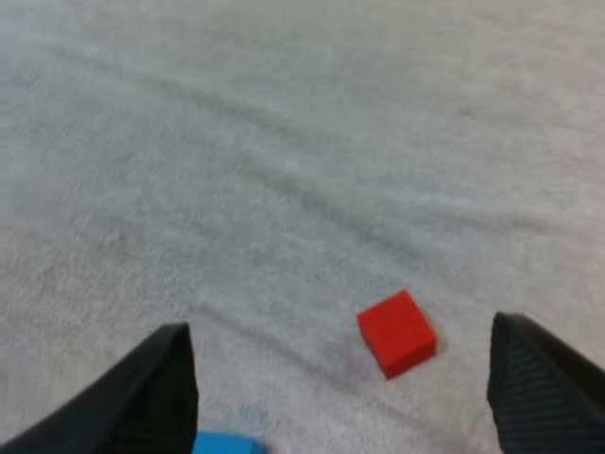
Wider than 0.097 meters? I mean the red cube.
no
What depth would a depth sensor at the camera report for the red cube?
approximately 0.364 meters
